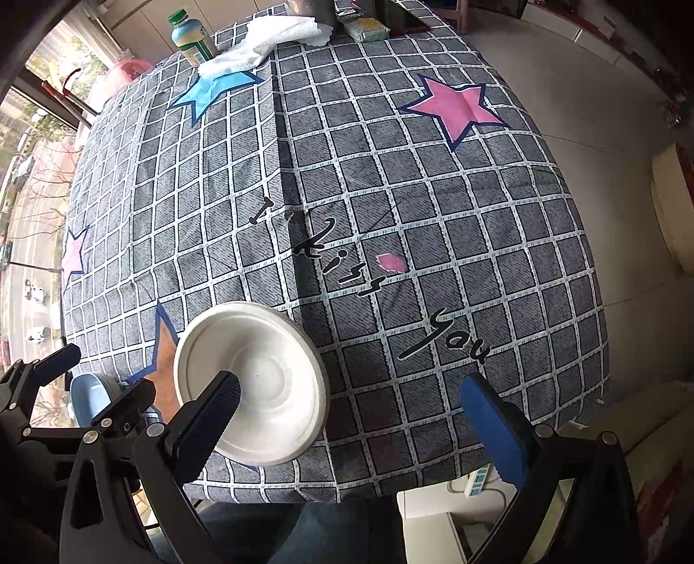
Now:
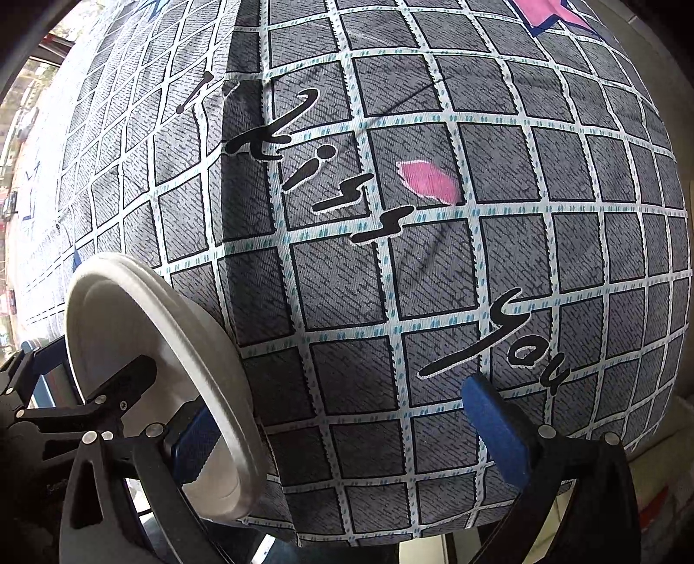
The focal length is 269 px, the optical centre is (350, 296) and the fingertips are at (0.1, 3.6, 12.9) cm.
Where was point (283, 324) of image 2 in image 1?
[328, 338]
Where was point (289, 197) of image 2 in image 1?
[327, 276]
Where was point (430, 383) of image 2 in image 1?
[405, 362]
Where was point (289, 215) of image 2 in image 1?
[327, 285]
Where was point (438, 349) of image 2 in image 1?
[406, 343]
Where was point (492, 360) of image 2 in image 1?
[437, 347]
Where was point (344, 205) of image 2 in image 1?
[353, 279]
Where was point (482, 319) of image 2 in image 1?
[426, 325]
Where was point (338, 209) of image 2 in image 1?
[351, 281]
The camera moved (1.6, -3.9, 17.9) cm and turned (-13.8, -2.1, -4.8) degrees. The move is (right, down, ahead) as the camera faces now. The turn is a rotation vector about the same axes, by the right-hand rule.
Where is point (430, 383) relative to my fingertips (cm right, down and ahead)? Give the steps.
Same point in image 1: (405, 362)
Lens distortion: small
Without the rotation = (405, 362) rotated by (13.8, 2.1, 4.8) degrees = (411, 301)
Parallax in y = 301 - 383 = -82 px
Pixels from centre = 301 - 296 = 5 px
Depth = (focal length × move down - pixels from centre × move ahead) / parallax = (269 × (-3.9) - 5 × 17.9) / (-82) = (-1049.1 - 89.5) / (-82) = -1138.6 / (-82) = 13.9 cm
Right of the camera ≈ 4.5 cm
Down from the camera ≈ 4.9 cm
From the fingertips = (right, down, depth) - fingertips = (4.5, 4.9, 13.9) - (0.1, 3.6, 12.9) = (4.4, 1.3, 1.0) cm
Between the fingers? maybe
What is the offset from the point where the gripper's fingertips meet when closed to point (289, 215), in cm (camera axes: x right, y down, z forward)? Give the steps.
Same point in image 1: (327, 285)
Lens distortion: too large to triangulate
Depth by eye ≈ 13.2 cm
Right of the camera ≈ -3.2 cm
Down from the camera ≈ -4.2 cm
From the fingertips = (right, down, depth) - fingertips = (-3.2, -4.2, 13.2) - (0.1, 3.6, 12.9) = (-3.3, -7.8, 0.3) cm
Between the fingers? no
